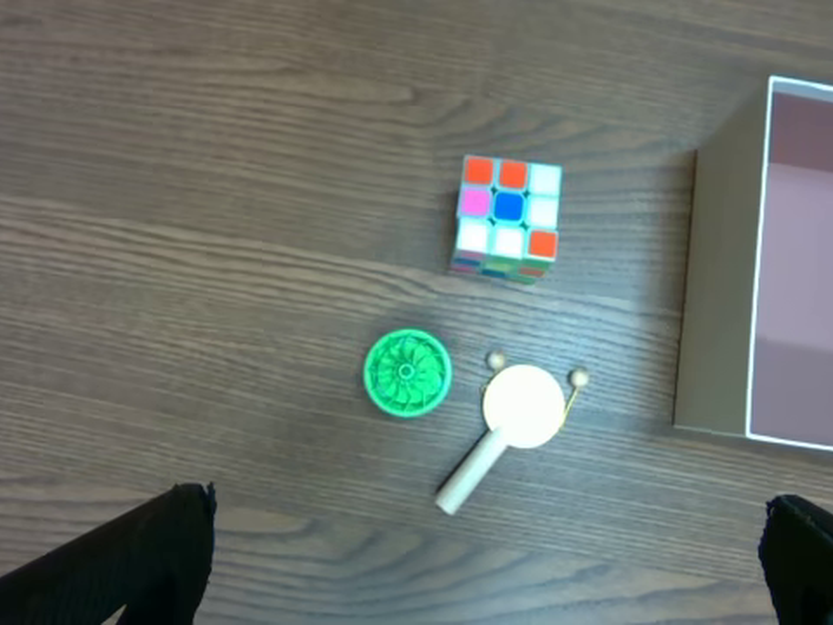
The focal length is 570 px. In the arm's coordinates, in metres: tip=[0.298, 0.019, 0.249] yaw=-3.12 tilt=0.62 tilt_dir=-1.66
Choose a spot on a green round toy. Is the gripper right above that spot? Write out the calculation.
Green round toy: pixel (406, 372)
Going straight down, the gripper lands at: (456, 435)
Offset right in the image ≈ -0.030 m
Offset up in the image ≈ 0.038 m
Image right, in the arm's axes = (cos(yaw), sin(yaw)) = (cos(-3.12), sin(-3.12)) = (-1.000, -0.022)
Image up, in the arm's axes = (-sin(yaw), cos(yaw)) = (0.022, -1.000)
Move = offset right · image right + offset up · image up = -0.030 · (-1.000, -0.022) + 0.038 · (0.022, -1.000) = (0.031, -0.037) m
Goal = tip + move = (0.298, 0.019) + (0.031, -0.037) = (0.329, -0.018) m
Distance to move = √(0.031² + (-0.037)²) = 0.048 m
Lined up (within 0.02 m)? 0.048 ≥ 0.02, so no
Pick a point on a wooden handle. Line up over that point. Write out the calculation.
Wooden handle: pixel (479, 460)
Going straight down, the gripper lands at: (456, 435)
Offset right in the image ≈ 0.014 m
Offset up in the image ≈ -0.014 m
Image right, in the arm's axes = (cos(yaw), sin(yaw)) = (cos(-3.12), sin(-3.12)) = (-1.000, -0.022)
Image up, in the arm's axes = (-sin(yaw), cos(yaw)) = (0.022, -1.000)
Move = offset right · image right + offset up · image up = 0.014 · (-1.000, -0.022) + (-0.014) · (0.022, -1.000) = (-0.014, 0.014) m
Goal = tip + move = (0.298, 0.019) + (-0.014, 0.014) = (0.284, 0.033) m
Distance to move = √((-0.014)² + 0.014²) = 0.01980 m
Lined up before the move (within 0.02 m)? 0.01980 < 0.02, so yes
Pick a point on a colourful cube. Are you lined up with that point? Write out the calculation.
Colourful cube: pixel (507, 240)
Going straight down, the gripper lands at: (456, 435)
Offset right in the image ≈ 0.025 m
Offset up in the image ≈ 0.107 m
Image right, in the arm's axes = (cos(yaw), sin(yaw)) = (cos(-3.12), sin(-3.12)) = (-1.000, -0.022)
Image up, in the arm's axes = (-sin(yaw), cos(yaw)) = (0.022, -1.000)
Move = offset right · image right + offset up · image up = 0.025 · (-1.000, -0.022) + 0.107 · (0.022, -1.000) = (-0.023, -0.108) m
Goal = tip + move = (0.298, 0.019) + (-0.023, -0.108) = (0.275, -0.089) m
Distance to move = √((-0.023)² + (-0.108)²) = 0.110 m
Lined up (within 0.02 m)? 0.110 ≥ 0.02, so no
